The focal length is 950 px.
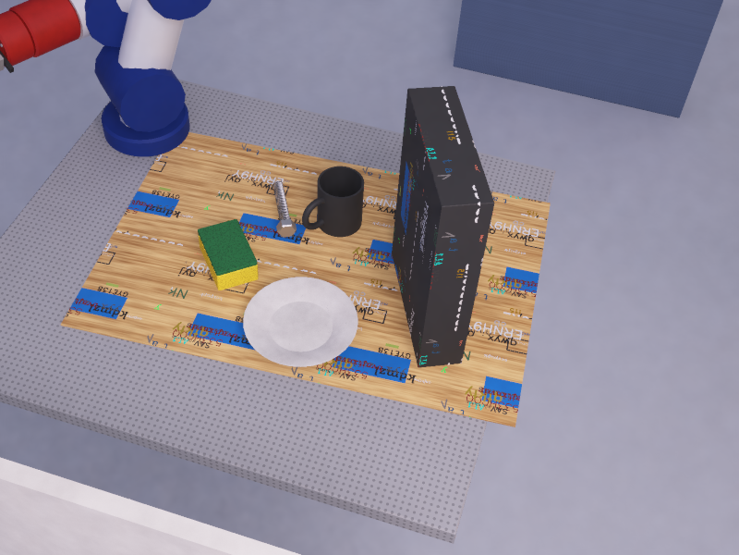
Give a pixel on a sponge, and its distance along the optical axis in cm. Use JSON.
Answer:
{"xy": [227, 254], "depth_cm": 132.5}

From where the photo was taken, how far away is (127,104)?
4.658ft

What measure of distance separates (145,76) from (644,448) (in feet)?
4.780

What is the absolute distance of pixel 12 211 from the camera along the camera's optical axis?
8.652 feet

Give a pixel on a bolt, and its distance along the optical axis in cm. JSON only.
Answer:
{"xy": [285, 221], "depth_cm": 139.1}

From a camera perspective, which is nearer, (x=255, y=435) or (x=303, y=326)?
(x=255, y=435)

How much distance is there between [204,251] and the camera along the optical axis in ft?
4.417

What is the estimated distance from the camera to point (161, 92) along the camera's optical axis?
1.436 m

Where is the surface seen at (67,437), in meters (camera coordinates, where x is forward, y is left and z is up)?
(2.179, 0.689, -0.366)

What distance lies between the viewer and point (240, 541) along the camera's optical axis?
2.865ft

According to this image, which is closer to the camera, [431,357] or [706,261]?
[431,357]

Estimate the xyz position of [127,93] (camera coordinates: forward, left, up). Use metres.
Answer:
(1.406, 0.358, 0.271)

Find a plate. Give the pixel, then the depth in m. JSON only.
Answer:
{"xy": [300, 322], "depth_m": 1.297}

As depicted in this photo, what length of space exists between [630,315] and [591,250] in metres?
0.240

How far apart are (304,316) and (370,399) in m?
0.156

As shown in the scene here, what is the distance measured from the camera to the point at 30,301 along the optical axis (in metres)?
1.307

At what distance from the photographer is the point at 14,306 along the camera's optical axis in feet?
4.262

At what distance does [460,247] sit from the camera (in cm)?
109.1

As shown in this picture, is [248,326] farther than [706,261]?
No

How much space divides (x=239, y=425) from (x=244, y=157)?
0.495 meters

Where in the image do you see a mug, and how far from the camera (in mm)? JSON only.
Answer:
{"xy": [337, 209], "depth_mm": 1367}
